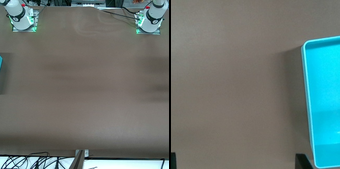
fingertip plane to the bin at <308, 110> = 33.2 centimetres
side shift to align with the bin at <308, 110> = 15.6 centimetres to the right
